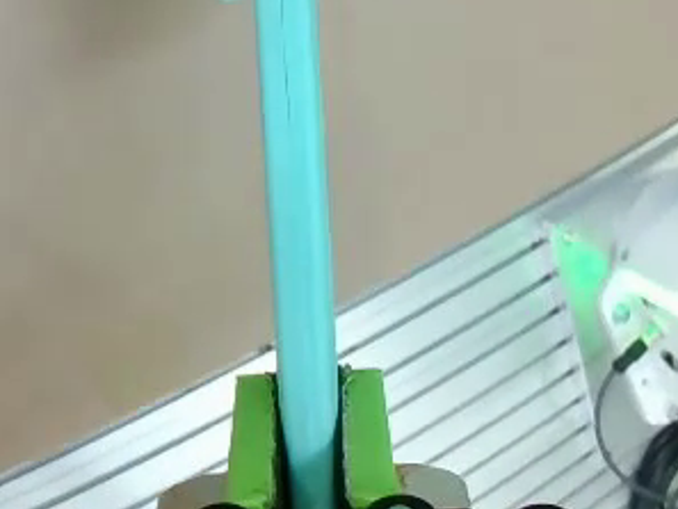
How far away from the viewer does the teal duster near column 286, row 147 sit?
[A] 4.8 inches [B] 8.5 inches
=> A
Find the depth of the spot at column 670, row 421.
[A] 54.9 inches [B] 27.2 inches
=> B
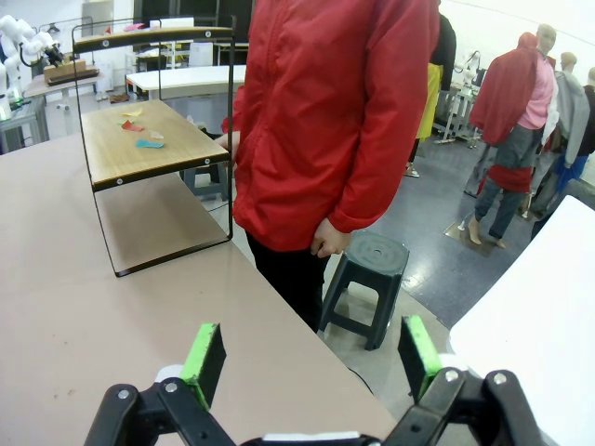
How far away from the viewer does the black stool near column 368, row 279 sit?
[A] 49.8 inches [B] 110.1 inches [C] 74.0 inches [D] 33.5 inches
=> A
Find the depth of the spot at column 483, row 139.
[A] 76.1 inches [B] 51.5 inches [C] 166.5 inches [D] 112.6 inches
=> A
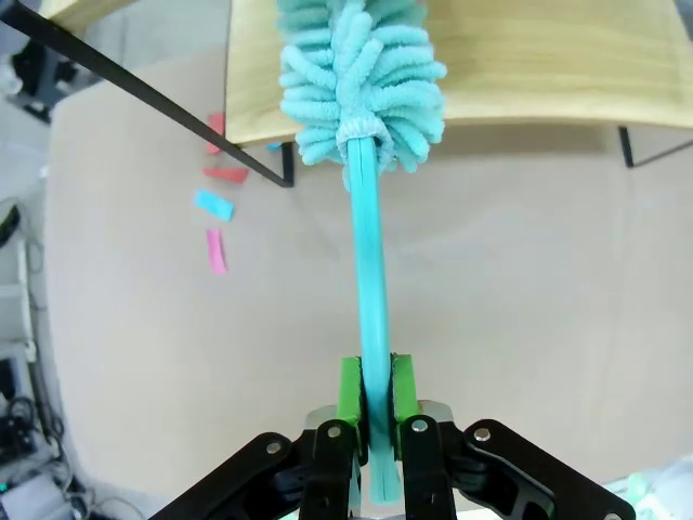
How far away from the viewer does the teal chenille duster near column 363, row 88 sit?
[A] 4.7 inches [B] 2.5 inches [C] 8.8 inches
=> A
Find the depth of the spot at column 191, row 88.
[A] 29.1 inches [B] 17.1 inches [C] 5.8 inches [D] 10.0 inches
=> B
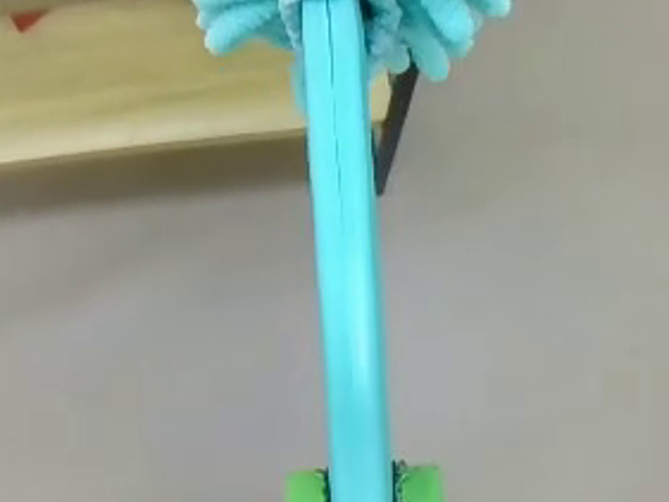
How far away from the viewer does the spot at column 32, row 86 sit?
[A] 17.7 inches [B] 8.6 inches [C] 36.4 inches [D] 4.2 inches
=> A
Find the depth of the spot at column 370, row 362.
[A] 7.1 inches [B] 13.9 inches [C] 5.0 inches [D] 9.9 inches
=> C
